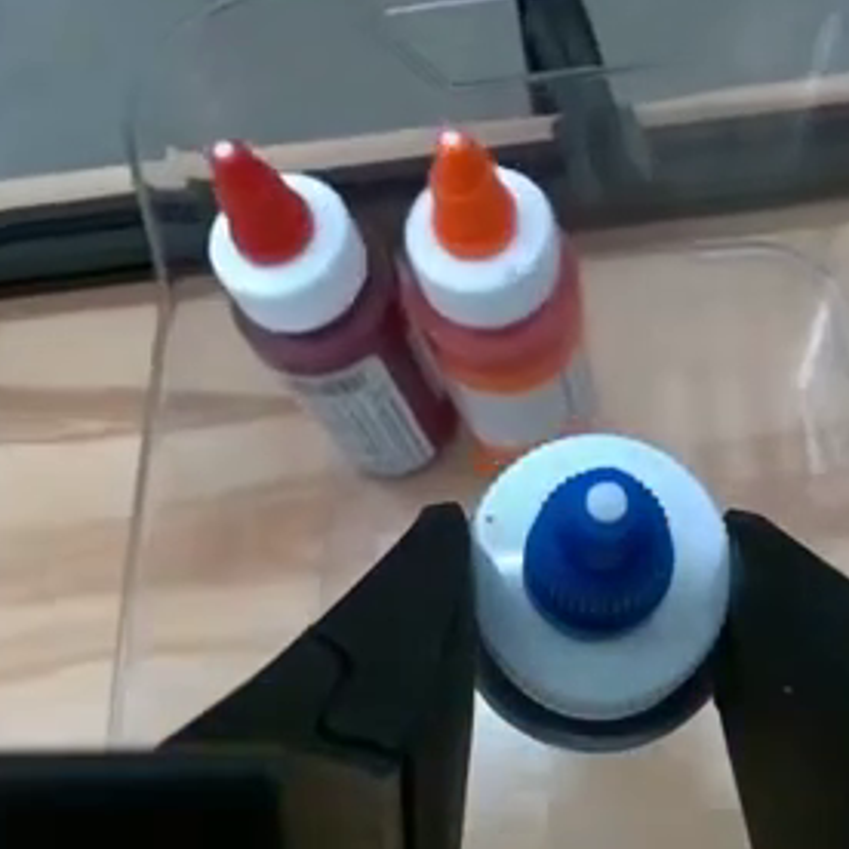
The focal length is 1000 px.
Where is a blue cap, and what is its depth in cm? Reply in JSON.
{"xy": [585, 582], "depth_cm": 8.8}
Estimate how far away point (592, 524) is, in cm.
8.6
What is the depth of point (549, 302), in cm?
19.2
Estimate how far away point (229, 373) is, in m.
0.292
